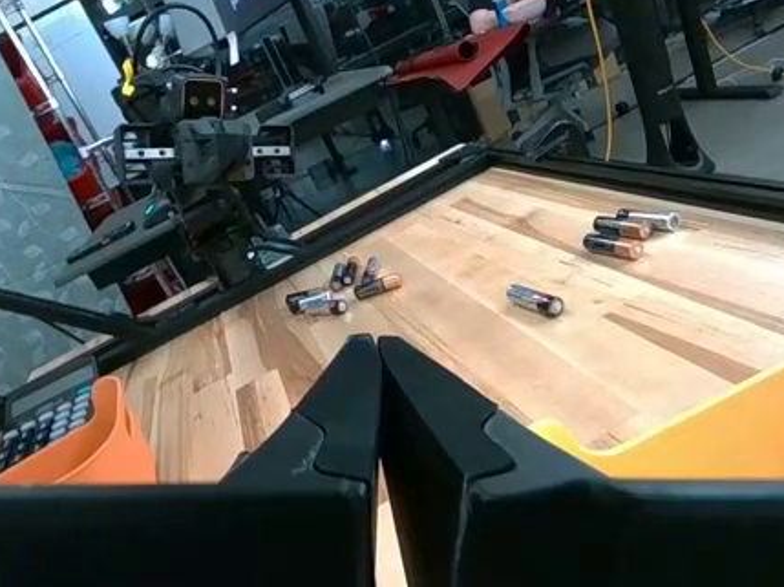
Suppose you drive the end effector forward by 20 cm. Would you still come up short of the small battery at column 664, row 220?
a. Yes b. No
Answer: a.
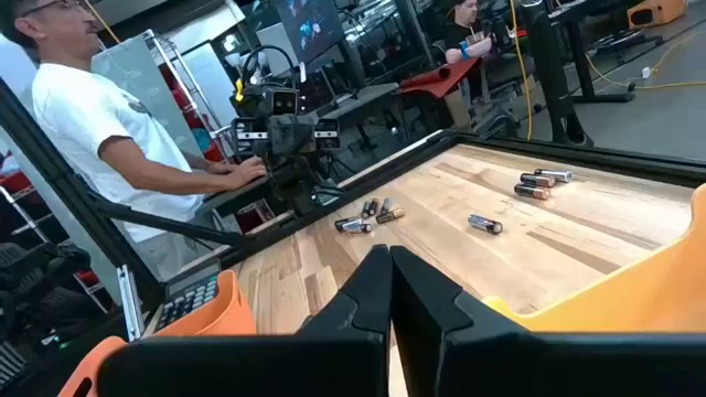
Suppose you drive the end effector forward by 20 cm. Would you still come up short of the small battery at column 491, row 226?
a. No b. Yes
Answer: b.
